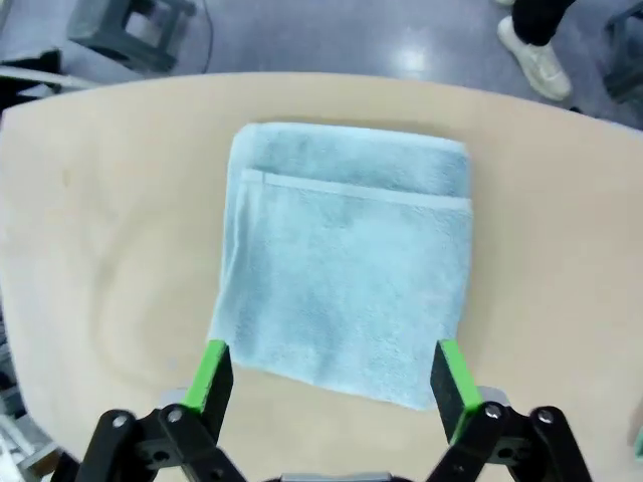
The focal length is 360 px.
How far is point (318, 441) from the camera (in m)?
0.304
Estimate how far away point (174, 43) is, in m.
1.263
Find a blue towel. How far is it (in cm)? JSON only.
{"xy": [347, 243], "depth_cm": 25.4}
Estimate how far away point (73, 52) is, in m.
1.486
